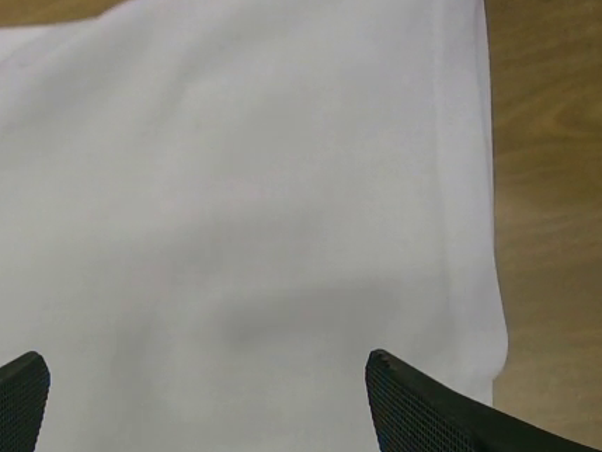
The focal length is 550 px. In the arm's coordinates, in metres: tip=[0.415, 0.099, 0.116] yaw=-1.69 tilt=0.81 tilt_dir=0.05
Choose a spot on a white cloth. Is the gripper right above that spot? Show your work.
White cloth: pixel (213, 190)
Where the gripper would land: (252, 317)
Error right in the image ≈ -0.017 m
Error up in the image ≈ 0.057 m
Image right, in the arm's axes = (cos(yaw), sin(yaw)) = (cos(-1.69), sin(-1.69)) = (-0.119, -0.993)
Image up, in the arm's axes = (-sin(yaw), cos(yaw)) = (0.993, -0.119)
Move = error right × image right + error up × image up = -0.017 × (-0.119, -0.993) + 0.057 × (0.993, -0.119) = (0.059, 0.010) m
Target = tip + move = (0.415, 0.099) + (0.059, 0.010) = (0.474, 0.109) m
Distance to move = √(0.059² + 0.010²) = 0.060 m
Lined up (within 0.02 m)? 0.060 ≥ 0.02, so no
